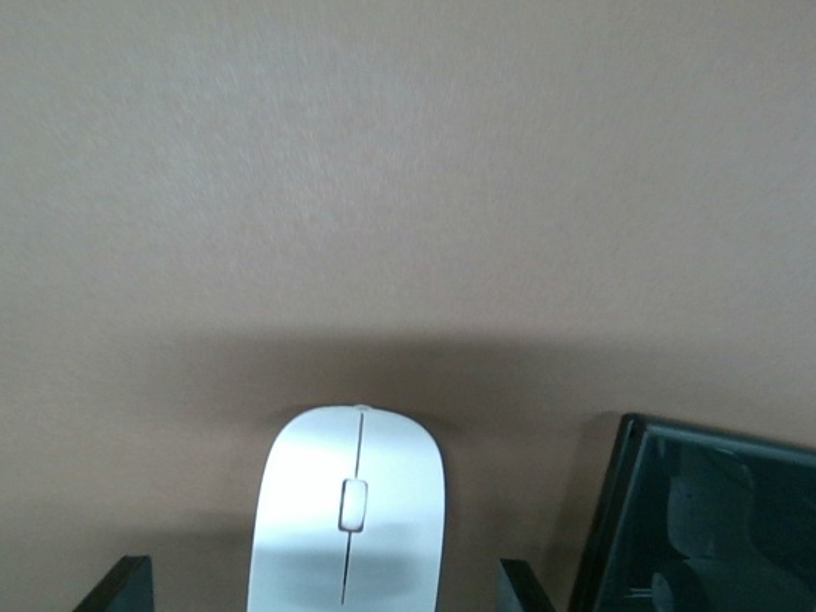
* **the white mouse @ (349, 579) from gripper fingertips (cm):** 1.7
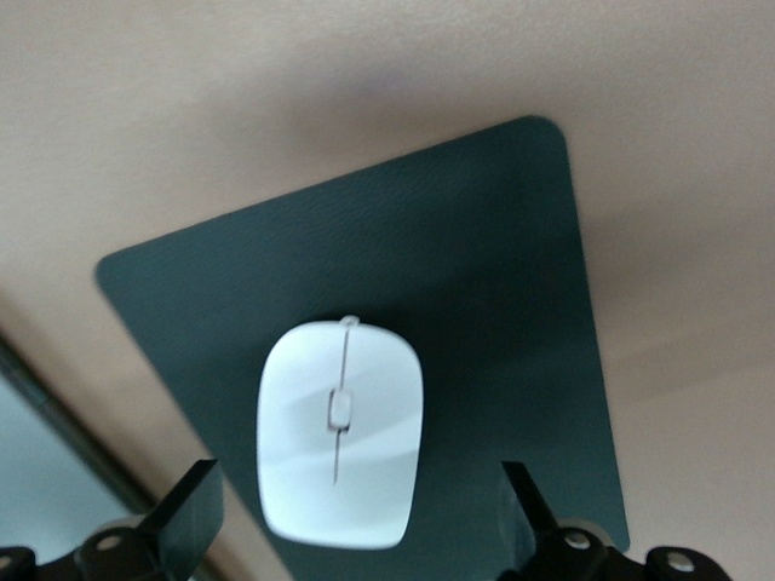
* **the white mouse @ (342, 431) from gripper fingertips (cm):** 1.6
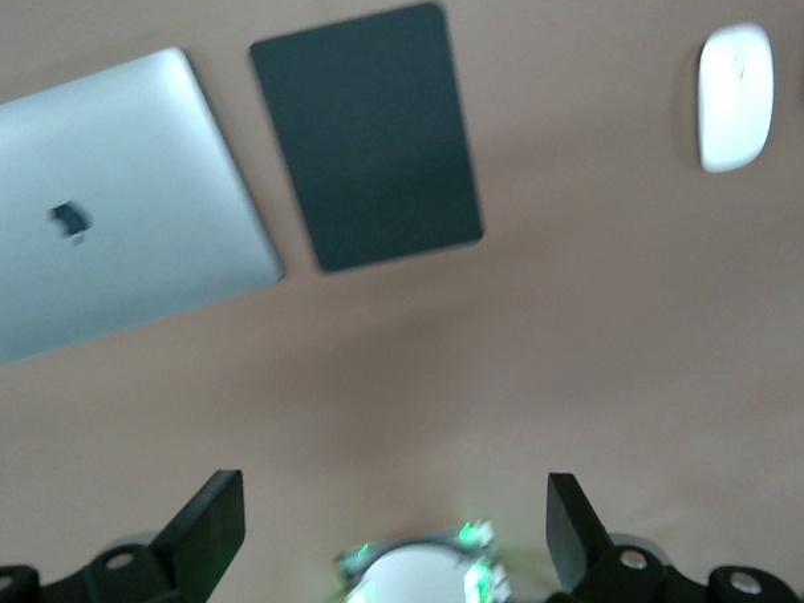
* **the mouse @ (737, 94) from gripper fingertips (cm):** 44.5
